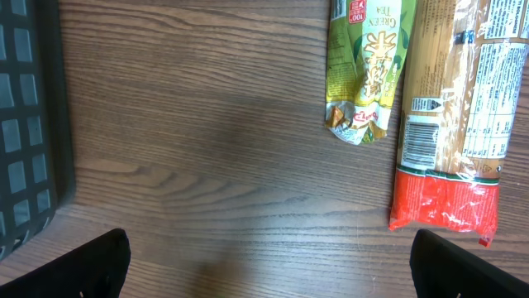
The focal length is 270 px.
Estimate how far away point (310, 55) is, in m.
0.244
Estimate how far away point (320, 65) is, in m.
0.245
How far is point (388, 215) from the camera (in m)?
0.270
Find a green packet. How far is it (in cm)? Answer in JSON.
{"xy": [372, 23], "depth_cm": 18.6}
